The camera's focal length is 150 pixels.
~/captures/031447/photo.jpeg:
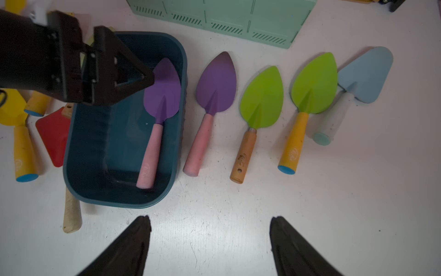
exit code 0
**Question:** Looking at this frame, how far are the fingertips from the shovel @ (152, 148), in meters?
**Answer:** 0.202 m

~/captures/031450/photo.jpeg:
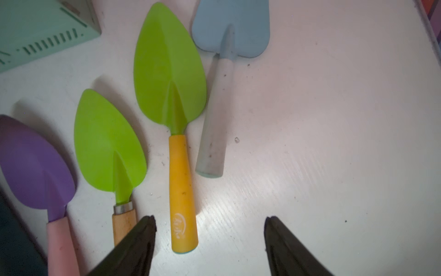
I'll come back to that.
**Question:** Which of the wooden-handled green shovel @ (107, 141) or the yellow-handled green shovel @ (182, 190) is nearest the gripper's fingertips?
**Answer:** The yellow-handled green shovel

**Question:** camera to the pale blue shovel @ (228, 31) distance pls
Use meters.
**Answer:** 0.159 m

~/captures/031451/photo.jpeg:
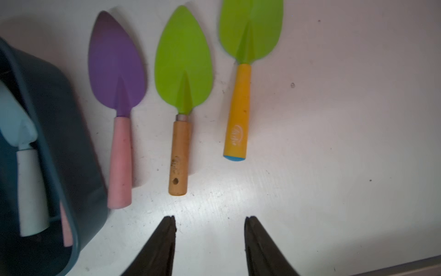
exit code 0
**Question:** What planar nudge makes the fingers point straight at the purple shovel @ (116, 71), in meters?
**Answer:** Left by 0.127 m / up by 0.070 m

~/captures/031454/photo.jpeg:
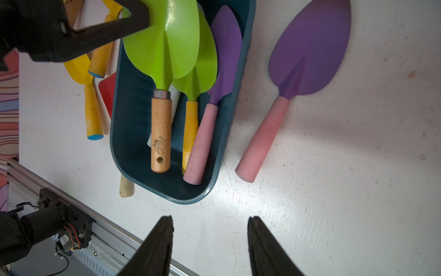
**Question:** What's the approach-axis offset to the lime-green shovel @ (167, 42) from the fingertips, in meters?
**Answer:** 0.129 m

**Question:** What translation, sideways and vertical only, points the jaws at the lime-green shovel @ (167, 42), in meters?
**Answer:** Left by 0.051 m / up by 0.099 m

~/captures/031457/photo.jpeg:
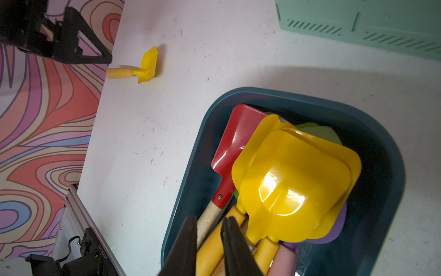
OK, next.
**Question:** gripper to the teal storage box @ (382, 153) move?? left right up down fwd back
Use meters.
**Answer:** Right by 0.115 m / up by 0.032 m / forward by 0.028 m

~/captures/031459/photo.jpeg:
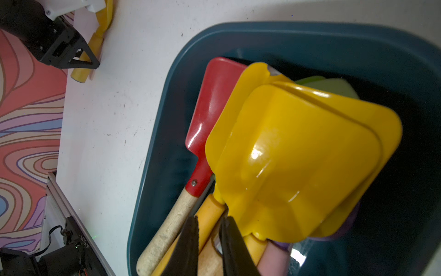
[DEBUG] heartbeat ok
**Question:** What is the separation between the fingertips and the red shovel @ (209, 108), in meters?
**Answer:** 0.088 m

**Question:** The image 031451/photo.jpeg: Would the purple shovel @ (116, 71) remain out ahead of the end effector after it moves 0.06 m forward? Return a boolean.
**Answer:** True

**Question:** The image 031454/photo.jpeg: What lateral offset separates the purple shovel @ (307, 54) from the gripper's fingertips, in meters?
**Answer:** Right by 0.109 m

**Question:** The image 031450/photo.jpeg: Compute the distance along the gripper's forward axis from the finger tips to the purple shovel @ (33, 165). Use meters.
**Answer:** 0.079 m

